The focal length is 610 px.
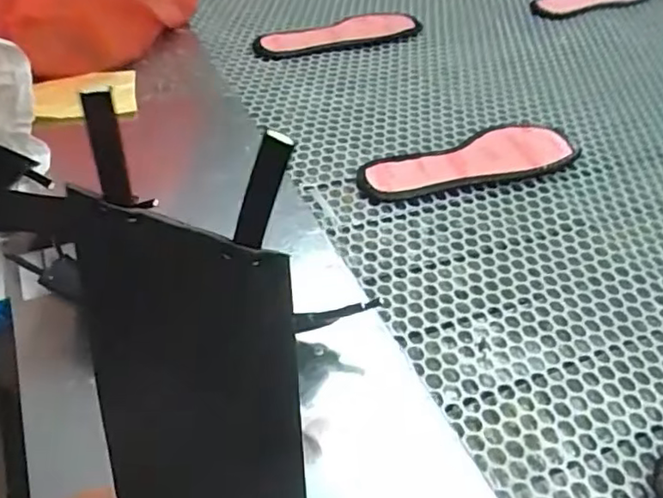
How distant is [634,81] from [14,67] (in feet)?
2.460

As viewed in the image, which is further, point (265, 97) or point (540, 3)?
point (540, 3)

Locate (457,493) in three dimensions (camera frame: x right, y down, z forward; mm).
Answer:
(75, 146, 362)

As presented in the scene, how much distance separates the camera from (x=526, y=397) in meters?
0.438

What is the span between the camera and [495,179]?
2.035ft

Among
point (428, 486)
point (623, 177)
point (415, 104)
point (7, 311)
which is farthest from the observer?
point (415, 104)

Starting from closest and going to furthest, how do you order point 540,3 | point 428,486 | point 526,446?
point 428,486 → point 526,446 → point 540,3

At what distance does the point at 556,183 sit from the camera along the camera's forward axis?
62.7 cm

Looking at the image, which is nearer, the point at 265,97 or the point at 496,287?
the point at 496,287

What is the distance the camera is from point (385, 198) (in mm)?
588

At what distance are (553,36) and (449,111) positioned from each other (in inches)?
12.43

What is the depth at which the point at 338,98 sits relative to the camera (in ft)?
2.462

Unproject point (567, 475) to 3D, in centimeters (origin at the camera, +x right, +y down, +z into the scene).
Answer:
(15.3, 14.7, 39.5)

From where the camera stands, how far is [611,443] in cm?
41.8

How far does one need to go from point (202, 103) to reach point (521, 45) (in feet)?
1.640

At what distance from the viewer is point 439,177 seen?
0.613 m

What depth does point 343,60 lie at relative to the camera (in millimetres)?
799

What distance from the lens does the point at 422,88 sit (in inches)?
30.58

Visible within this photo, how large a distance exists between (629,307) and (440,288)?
0.161m

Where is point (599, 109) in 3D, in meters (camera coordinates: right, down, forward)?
(0.337, -0.176, 0.764)

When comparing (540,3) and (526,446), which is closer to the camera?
(526,446)

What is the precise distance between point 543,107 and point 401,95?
0.579ft

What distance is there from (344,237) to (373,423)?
0.202m
